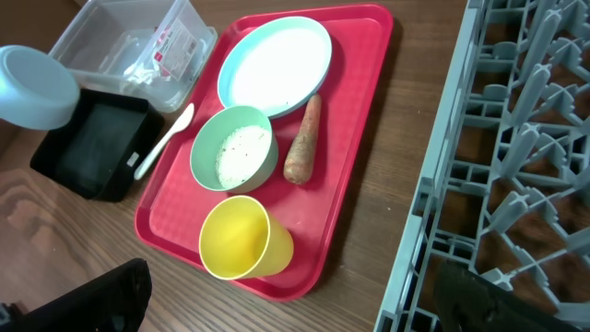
<question>Which is the far one, the spot at <40, 283> or the spot at <377, 60>?</question>
<answer>The spot at <40, 283>.</answer>
<question>The spot at <40, 283> to the spot at <83, 164>, how far, in centimeters?</question>
<answer>21.1 cm.</answer>
<question>distance from camera to the spot at <344, 129>, in centimeters?</question>
<answer>36.9 cm.</answer>
<question>Estimate, in the real 3D scene, the distance from the spot at <344, 129> to the spot at <558, 44>. Answer in centimeters.</question>
<answer>22.0 cm.</answer>
<question>Let me know the depth of the spot at <310, 18>. Answer in centimeters.</question>
<answer>44.1 cm.</answer>
